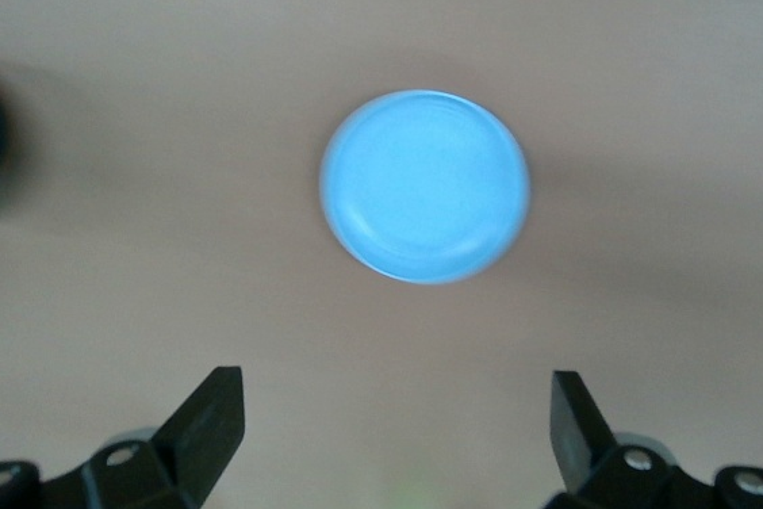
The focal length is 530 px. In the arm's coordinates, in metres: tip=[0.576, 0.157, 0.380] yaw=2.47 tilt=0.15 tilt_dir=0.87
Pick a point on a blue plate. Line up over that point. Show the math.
Blue plate: pixel (425, 183)
Where the gripper would land: (423, 149)
Offset right in the picture ≈ 0.002 m
Offset up in the picture ≈ -0.035 m
Picture right, in the arm's axes = (cos(yaw), sin(yaw)) = (cos(2.47), sin(2.47)) = (-0.783, 0.622)
Picture up, in the arm's axes = (-sin(yaw), cos(yaw)) = (-0.622, -0.783)
Move = offset right · picture right + offset up · picture up = 0.002 · (-0.783, 0.622) + (-0.035) · (-0.622, -0.783) = (0.020, 0.029) m
Target = tip + move = (0.576, 0.157) + (0.020, 0.029) = (0.596, 0.186) m
Distance to move = √(0.020² + 0.029²) = 0.035 m
Lined up already (within 0.02 m)? 0.035 ≥ 0.02, so no
